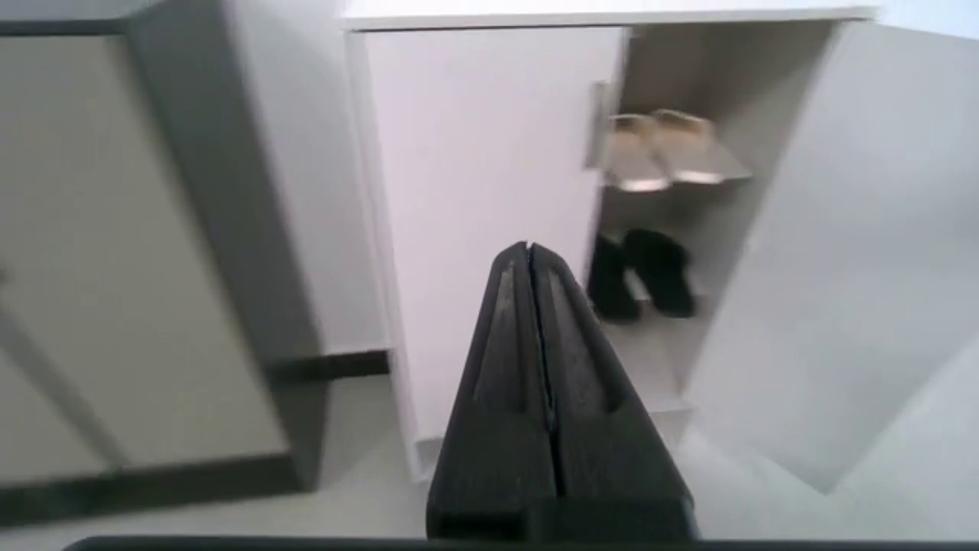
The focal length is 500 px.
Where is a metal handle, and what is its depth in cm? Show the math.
Position in the image: (600, 86)
Endpoints: (594, 169), (601, 81)
Apparent size = √((601 − 594)² + (169 − 81)²) = 88 px
Real size ≈ 9.1 cm
Depth = focal length × real size / apparent size = 500 × 9.1 / 88 = 51.7 cm
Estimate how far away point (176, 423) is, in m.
0.695
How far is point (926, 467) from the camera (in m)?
0.908
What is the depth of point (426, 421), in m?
0.763
